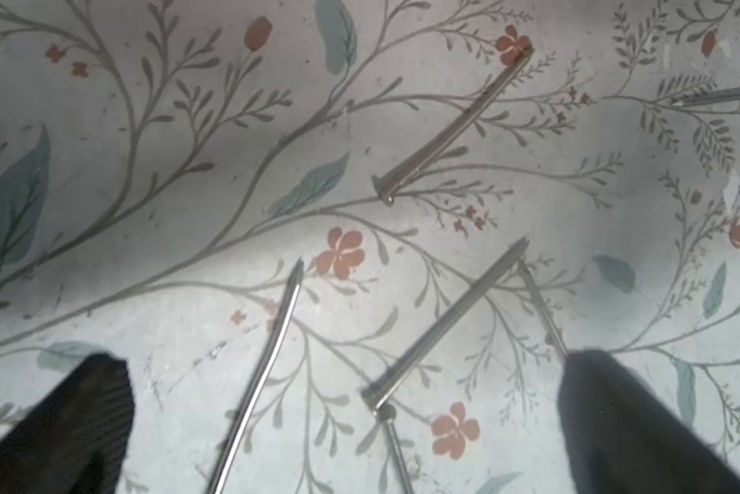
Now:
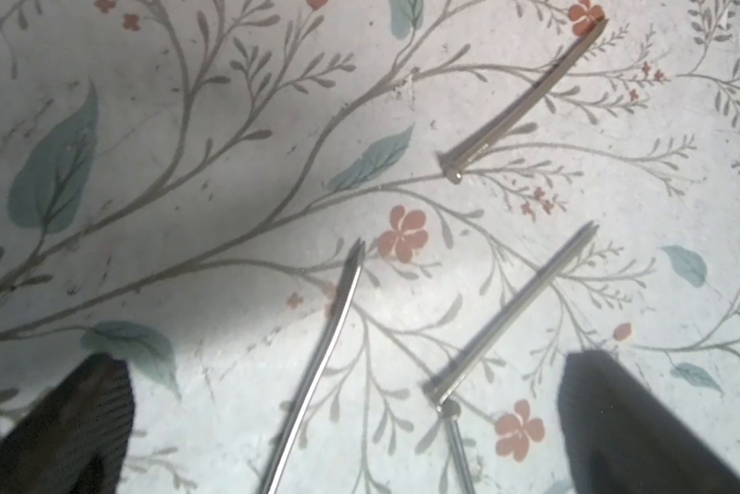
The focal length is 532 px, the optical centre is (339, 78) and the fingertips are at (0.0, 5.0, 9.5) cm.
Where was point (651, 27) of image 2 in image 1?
[577, 53]
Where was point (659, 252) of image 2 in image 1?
[588, 261]
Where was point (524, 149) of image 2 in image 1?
[455, 171]
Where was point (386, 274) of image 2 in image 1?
[325, 290]
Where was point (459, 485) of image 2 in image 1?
[397, 483]
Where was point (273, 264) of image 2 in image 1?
[217, 285]
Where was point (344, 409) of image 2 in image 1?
[287, 415]
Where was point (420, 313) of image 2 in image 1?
[358, 325]
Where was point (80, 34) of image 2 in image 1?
[32, 82]
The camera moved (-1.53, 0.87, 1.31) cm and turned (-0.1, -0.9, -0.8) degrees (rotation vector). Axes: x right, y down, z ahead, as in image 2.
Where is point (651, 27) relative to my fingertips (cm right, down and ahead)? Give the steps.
Same point in image 1: (577, 53)
Lens distortion: small
With the camera's turn undone = (577, 53) rotated by (0.1, 0.9, 0.8) degrees = (587, 55)
Parallax in x = 587 - 651 = -64 px
Pixels from centre = 587 - 339 = 248 px
Depth = (focal length × move right - pixels from centre × move ahead) / parallax = (532 × (-1.53) - 248 × 1.31) / (-64) = (-813.96 - 324.88) / (-64) = -1138.84 / (-64) = 17.8 cm
Right of the camera = (x - centre x) × depth / focal length = (651 - 339) × 17.8 / 532 = 10.4 cm
Down from the camera = (y - centre y) × depth / focal length = (27 - 78) × 17.8 / 532 = -1.7 cm
From the fingertips = (right, down, depth) - fingertips = (10.4, -1.7, 17.8) - (0.0, 5.0, 9.5) = (10.4, -6.7, 8.3) cm
Is that point where the fingertips would close? no
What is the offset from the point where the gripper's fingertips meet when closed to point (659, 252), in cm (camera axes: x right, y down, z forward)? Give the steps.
Same point in image 1: (588, 261)
Lens distortion: small
With the camera's turn undone = (588, 261) rotated by (0.1, 0.9, 0.8) degrees = (596, 265)
Parallax in x = 596 - 659 = -63 px
Pixels from centre = 596 - 339 = 257 px
Depth = (focal length × move right - pixels from centre × move ahead) / parallax = (532 × (-1.53) - 257 × 1.31) / (-63) = (-813.96 - 336.67) / (-63) = -1150.63 / (-63) = 18.3 cm
Right of the camera ≈ 11.0 cm
Down from the camera ≈ 5.6 cm
From the fingertips = (right, down, depth) - fingertips = (11.0, 5.6, 18.3) - (0.0, 5.0, 9.5) = (11.0, 0.6, 8.8) cm
Is that point where the fingertips would close? no
